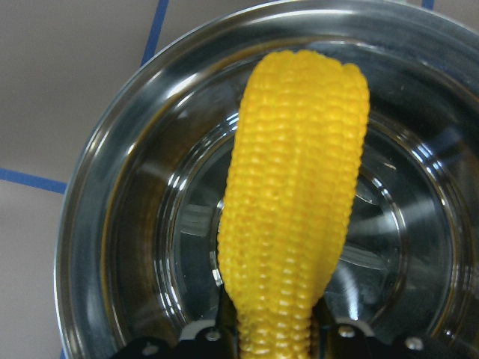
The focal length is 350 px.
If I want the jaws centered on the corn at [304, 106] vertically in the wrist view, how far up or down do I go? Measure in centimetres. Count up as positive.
+8.7
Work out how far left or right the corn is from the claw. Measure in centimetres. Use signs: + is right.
+1.0
